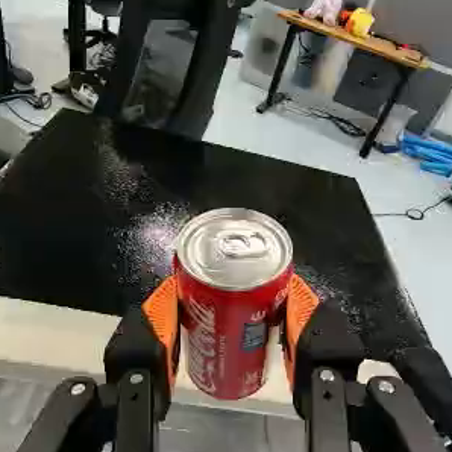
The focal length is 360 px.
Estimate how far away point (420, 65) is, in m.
2.356
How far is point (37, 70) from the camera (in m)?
2.471
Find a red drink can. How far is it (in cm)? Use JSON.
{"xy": [232, 307], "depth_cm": 16.2}
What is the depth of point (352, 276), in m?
0.407
